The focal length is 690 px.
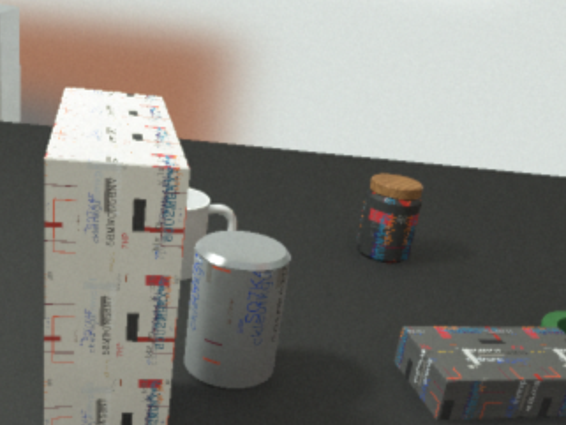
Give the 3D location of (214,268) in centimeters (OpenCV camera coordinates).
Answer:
(-5.0, 4.2, 50.0)

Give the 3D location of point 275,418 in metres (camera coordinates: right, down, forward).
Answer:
(-0.005, 0.155, 0.504)

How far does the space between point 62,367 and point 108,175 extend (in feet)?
0.326

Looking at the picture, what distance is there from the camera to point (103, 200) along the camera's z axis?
0.304 meters

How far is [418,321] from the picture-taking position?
0.700 m

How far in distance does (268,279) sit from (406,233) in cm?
36.6

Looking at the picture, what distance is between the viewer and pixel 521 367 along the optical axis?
21.93 inches

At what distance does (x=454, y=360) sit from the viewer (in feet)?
1.812

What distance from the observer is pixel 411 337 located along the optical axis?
0.582 meters

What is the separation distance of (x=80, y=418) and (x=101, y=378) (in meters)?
0.026

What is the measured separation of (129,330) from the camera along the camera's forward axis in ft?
1.074

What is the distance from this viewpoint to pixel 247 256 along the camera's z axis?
20.06 inches

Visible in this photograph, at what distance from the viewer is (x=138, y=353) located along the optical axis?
0.333 m
